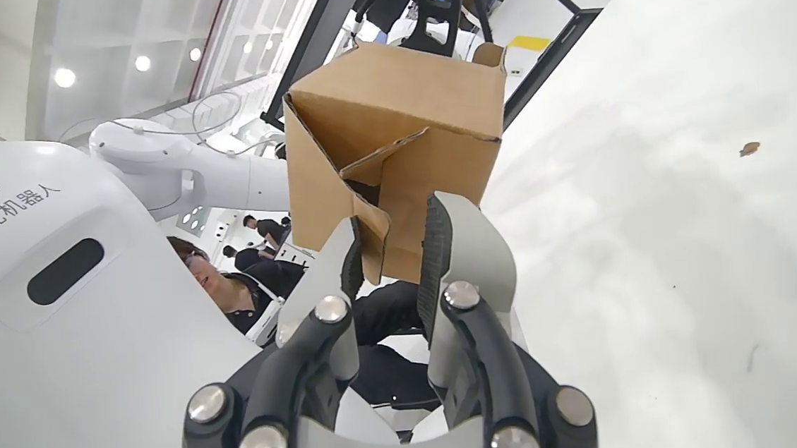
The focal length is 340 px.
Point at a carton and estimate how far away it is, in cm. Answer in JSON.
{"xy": [401, 114], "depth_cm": 14.0}
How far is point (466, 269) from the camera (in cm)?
8.8
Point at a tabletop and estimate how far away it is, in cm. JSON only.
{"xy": [668, 220], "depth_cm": 27.6}
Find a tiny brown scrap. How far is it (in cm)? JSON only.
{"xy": [749, 149], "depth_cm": 24.2}
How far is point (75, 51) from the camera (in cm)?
293.7
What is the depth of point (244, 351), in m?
0.379
